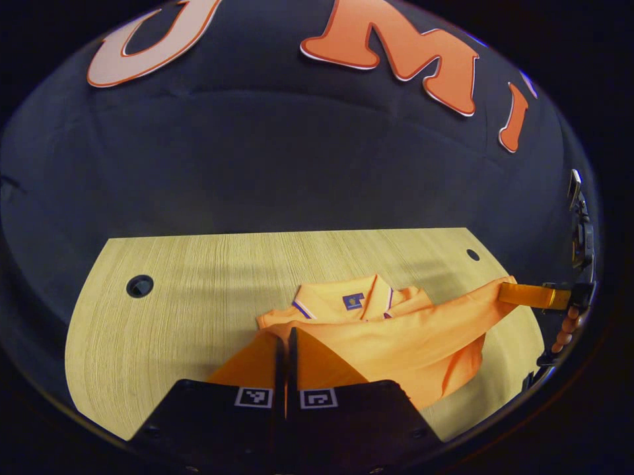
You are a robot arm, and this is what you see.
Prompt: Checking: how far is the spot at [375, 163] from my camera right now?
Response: ~15.6 in.

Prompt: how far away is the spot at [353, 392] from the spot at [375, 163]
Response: ~16.7 in.

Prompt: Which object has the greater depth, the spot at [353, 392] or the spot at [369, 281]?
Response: The spot at [369, 281].

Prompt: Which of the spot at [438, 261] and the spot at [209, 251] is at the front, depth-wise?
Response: The spot at [209, 251].

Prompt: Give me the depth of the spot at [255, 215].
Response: ~16.9 in.

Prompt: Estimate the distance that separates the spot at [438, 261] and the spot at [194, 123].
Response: ~25.5 in.

